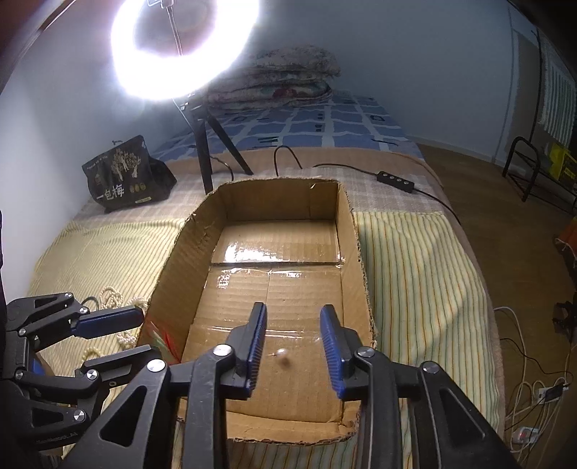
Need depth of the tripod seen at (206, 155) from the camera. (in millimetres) Around 341 millimetres.
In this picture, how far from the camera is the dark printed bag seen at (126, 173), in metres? Around 0.360 metres.
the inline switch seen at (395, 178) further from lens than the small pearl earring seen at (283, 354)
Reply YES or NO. YES.
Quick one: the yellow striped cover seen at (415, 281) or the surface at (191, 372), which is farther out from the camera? The yellow striped cover seen at (415, 281).
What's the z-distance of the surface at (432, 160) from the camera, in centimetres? Around 113.3 centimetres.
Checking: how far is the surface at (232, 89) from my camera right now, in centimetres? Around 85.5 centimetres.
